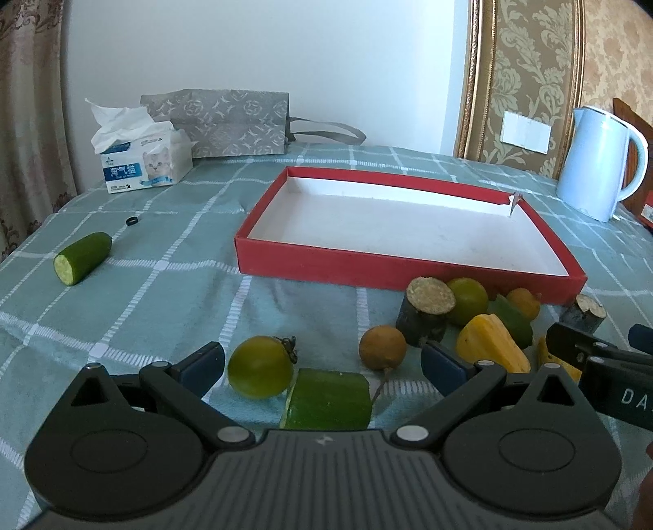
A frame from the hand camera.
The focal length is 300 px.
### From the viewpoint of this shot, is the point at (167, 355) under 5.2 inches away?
No

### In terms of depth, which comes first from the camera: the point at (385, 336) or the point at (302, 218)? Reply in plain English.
Should be the point at (385, 336).

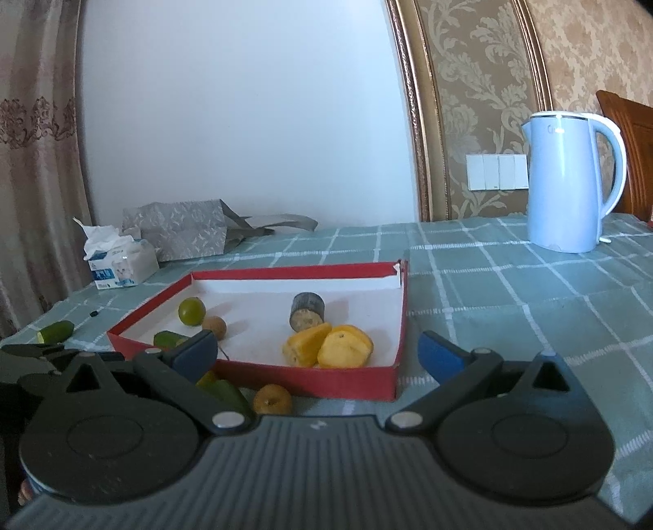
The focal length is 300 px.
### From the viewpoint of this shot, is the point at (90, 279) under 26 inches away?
No

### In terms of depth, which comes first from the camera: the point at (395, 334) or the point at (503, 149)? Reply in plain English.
Should be the point at (395, 334).

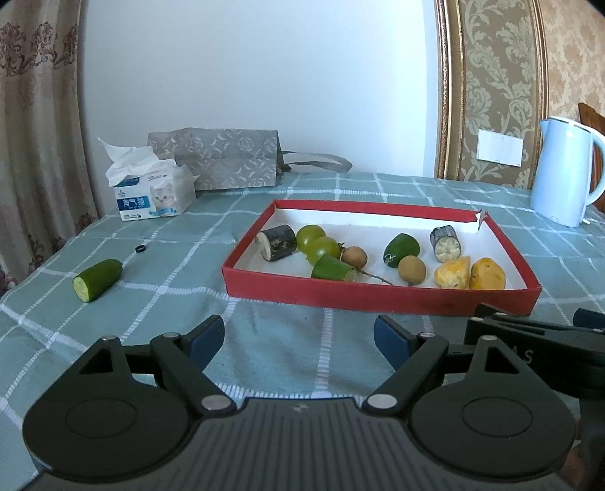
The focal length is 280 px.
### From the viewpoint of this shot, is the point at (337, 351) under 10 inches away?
Yes

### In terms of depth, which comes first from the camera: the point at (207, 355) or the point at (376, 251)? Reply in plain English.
Should be the point at (207, 355).

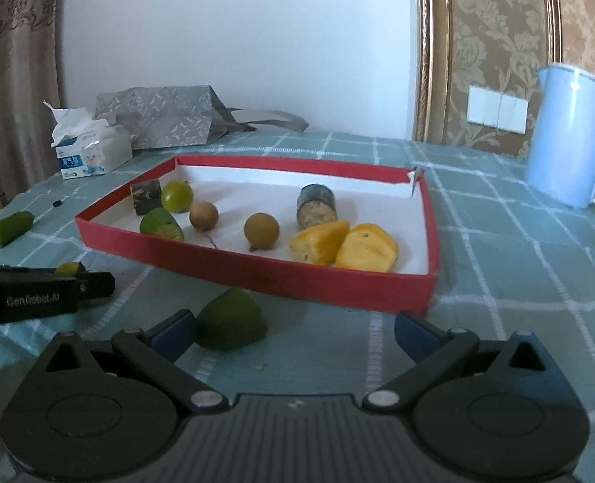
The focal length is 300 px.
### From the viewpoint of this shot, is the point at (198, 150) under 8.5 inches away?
No

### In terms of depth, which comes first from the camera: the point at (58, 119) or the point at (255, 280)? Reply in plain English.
Should be the point at (255, 280).

